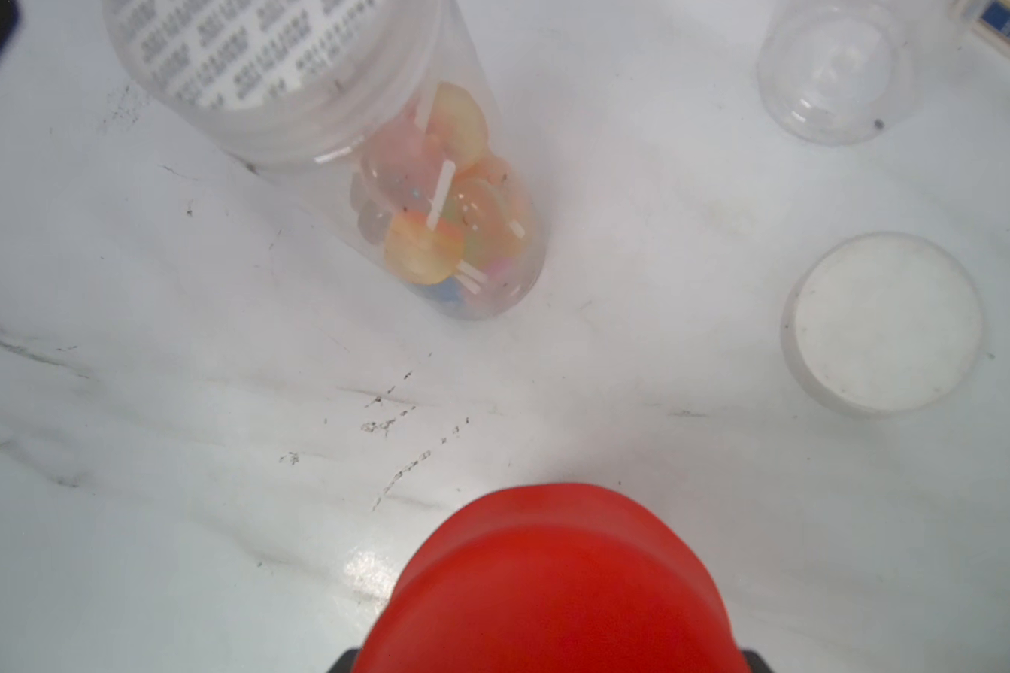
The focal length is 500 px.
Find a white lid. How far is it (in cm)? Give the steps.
Pixel: (881, 313)
Edge pixels: (864, 236), (899, 412)
Size in the image = sqrt((899 - 864)^2 + (412 - 236)^2) = 179 px
True size ≈ 5.4 cm
Distance from the camera = focal length * true size / size in the image = 500 * 5.4 / 179 = 15.1 cm
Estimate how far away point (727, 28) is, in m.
0.191
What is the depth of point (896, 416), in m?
0.165
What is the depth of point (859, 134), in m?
0.178
